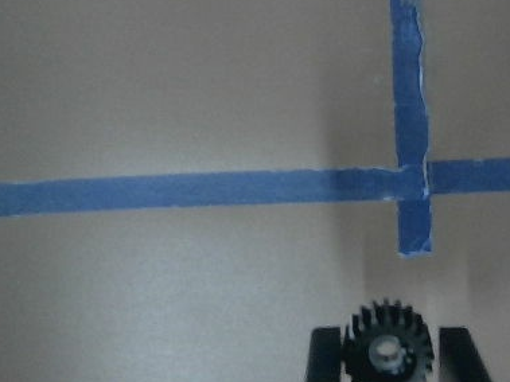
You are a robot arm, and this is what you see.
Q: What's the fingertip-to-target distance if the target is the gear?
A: 1.8 centimeters.
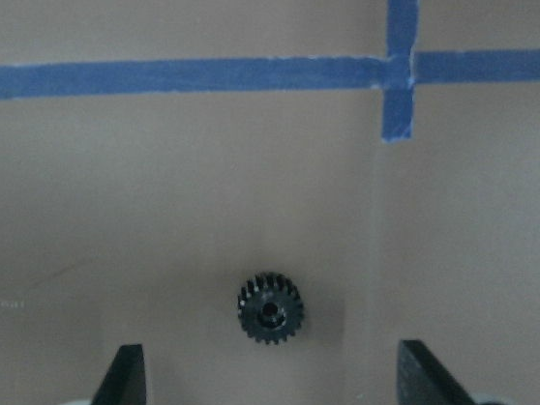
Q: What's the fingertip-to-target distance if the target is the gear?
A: 2.3 centimeters.
